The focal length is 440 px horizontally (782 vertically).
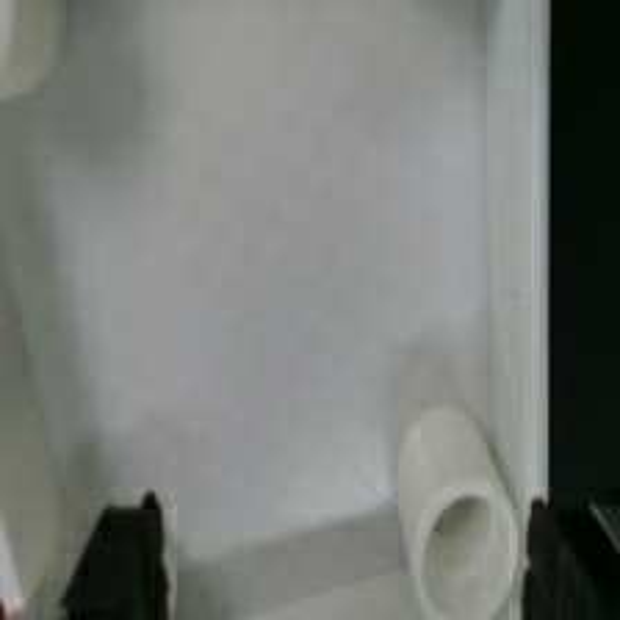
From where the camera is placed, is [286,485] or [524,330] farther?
[286,485]

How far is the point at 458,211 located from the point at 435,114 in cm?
1.9

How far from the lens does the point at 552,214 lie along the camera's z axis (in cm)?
14.2

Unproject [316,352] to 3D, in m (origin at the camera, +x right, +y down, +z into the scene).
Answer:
(0.001, 0.009, 0.148)

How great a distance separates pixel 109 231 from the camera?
0.138 m

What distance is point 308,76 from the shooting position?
131 millimetres

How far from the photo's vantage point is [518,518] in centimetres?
14.0

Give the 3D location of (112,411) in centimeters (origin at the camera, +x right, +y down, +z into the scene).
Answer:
(-6.9, 2.0, 14.9)

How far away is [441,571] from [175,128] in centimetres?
11.8

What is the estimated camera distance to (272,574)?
0.539 ft

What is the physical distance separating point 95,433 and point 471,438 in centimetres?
12.7

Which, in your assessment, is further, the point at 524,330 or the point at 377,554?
the point at 377,554

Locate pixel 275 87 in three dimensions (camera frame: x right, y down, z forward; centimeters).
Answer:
(-1.2, -3.7, 13.1)

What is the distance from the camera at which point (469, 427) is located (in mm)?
148

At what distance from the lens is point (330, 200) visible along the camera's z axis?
0.138m

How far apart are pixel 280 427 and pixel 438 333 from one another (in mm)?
57

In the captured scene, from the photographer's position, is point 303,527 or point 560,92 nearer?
point 560,92

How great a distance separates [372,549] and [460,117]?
0.092 m

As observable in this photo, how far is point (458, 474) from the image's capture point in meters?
0.132

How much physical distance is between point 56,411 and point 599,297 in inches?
7.29

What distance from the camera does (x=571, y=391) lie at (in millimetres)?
155
